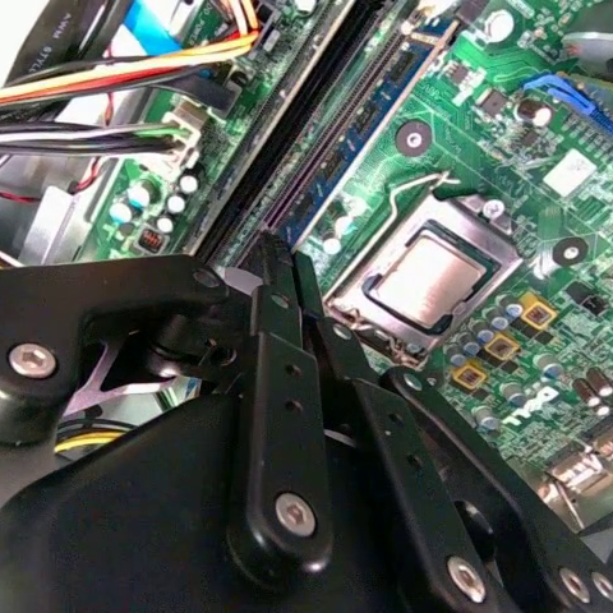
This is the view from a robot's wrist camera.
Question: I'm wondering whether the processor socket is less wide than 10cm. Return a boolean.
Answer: True

